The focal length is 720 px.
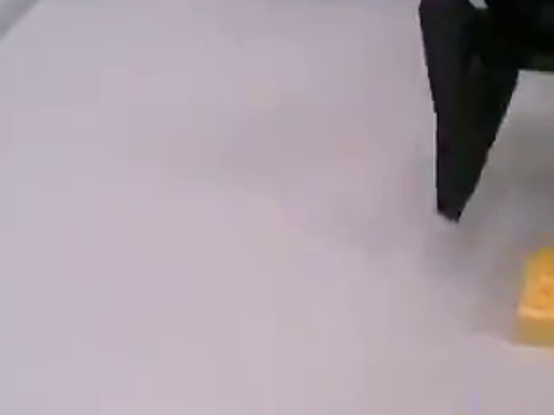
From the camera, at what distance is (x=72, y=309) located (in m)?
0.339

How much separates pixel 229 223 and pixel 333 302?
0.076 meters

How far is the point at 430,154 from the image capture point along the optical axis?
1.161 ft

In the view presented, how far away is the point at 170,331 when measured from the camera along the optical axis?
31.4 centimetres

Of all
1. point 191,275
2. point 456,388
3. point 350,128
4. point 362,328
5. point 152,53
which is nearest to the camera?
point 456,388

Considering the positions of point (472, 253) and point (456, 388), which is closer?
point (456, 388)

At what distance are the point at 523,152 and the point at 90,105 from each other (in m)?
0.263

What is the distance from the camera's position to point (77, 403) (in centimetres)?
29.9

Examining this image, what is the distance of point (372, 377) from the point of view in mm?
272

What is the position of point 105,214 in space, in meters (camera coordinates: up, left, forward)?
(-0.005, 0.088, 0.381)

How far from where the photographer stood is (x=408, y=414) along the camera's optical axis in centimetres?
25.7

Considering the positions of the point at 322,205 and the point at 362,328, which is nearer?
the point at 362,328

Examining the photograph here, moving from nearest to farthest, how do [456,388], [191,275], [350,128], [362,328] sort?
[456,388] < [362,328] < [191,275] < [350,128]

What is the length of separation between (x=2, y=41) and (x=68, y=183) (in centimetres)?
19.0

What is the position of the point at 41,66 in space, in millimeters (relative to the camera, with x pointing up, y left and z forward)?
(92, 156, 506)

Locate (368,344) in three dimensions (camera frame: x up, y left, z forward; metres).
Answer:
(-0.056, -0.037, 0.283)

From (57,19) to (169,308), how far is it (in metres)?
0.307

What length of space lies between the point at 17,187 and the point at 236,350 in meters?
0.188

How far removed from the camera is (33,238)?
1.253ft

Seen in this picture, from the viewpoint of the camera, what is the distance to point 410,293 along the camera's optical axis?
0.296 metres

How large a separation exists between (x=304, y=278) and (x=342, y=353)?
1.77 inches

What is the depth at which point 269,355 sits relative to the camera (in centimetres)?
29.2
